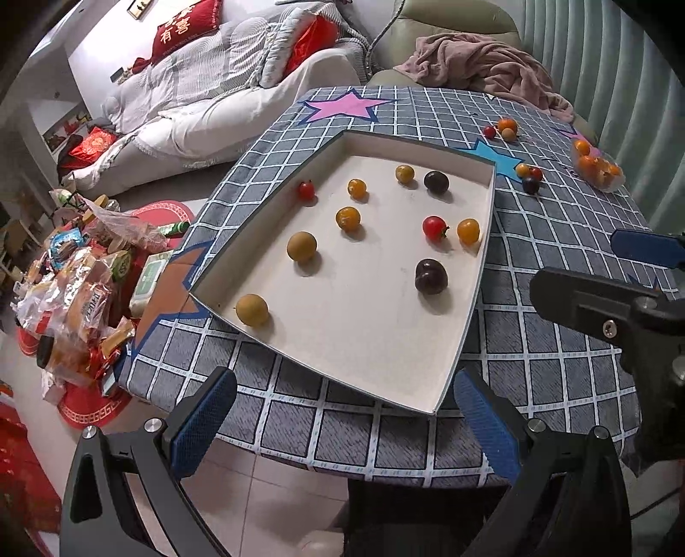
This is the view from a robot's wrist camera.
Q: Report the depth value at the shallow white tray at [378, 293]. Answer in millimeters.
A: About 214 mm.
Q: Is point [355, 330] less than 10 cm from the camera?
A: No.
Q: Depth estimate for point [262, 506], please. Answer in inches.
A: 21.9 in.
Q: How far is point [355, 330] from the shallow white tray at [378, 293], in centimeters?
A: Just about 3.7 cm.
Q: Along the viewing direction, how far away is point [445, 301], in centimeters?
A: Close to 20.3 cm.
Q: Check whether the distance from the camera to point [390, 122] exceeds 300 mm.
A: Yes.
